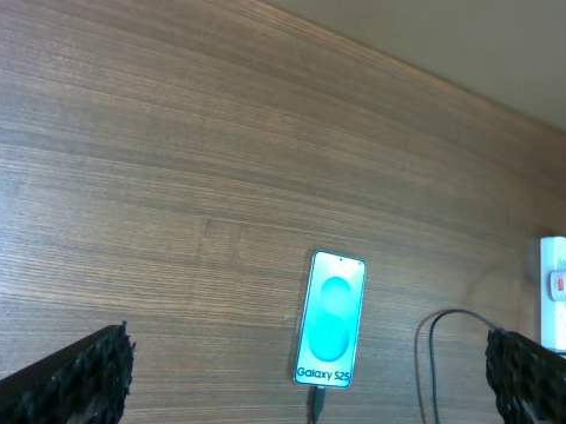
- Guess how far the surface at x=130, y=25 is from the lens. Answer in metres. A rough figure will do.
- 0.42m
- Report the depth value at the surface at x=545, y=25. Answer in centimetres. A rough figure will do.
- 44cm
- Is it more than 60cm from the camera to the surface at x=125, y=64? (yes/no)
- no
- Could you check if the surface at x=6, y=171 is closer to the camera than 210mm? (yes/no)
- no
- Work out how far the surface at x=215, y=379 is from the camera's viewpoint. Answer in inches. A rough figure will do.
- 15in
